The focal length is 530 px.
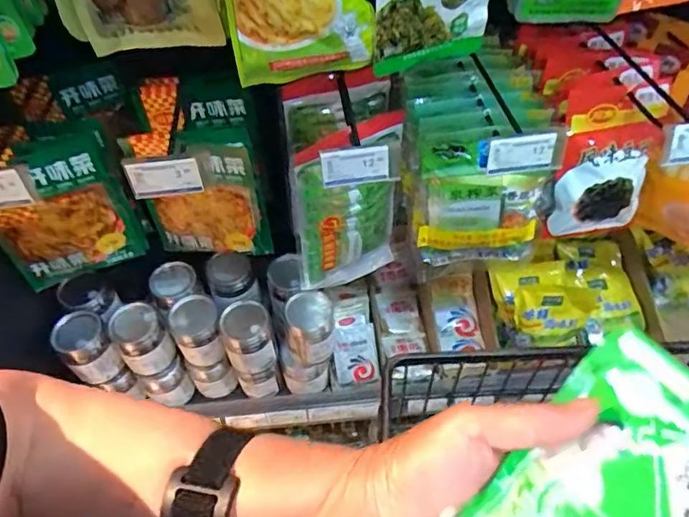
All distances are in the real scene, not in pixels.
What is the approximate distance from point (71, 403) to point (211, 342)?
0.465 meters

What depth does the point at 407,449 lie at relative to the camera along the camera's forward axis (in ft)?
0.796

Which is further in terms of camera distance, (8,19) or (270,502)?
(8,19)

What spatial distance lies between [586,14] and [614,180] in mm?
231

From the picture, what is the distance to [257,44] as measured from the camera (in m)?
0.510

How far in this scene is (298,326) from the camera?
730 millimetres

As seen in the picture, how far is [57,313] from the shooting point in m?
0.772

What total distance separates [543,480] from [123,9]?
1.997ft

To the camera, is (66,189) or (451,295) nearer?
(66,189)

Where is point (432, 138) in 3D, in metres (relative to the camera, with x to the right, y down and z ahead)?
(0.101, -0.137, 0.604)

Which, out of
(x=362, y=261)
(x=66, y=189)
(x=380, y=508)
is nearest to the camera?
(x=380, y=508)

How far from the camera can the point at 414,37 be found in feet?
1.761

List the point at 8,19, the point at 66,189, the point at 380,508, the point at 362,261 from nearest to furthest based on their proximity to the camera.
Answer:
the point at 380,508
the point at 8,19
the point at 66,189
the point at 362,261

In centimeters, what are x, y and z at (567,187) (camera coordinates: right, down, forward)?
(28.7, -9.2, 67.9)

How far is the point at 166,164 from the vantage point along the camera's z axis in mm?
499

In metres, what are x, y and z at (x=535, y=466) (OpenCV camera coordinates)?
(0.087, 0.094, 0.239)

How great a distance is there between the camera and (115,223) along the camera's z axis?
674 mm

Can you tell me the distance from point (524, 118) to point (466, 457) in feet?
1.581

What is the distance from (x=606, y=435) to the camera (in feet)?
0.786

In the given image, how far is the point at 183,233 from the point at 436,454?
0.528m

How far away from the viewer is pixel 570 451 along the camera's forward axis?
0.240 metres

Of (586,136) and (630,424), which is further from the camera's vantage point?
(586,136)

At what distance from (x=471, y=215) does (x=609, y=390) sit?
42.4 cm
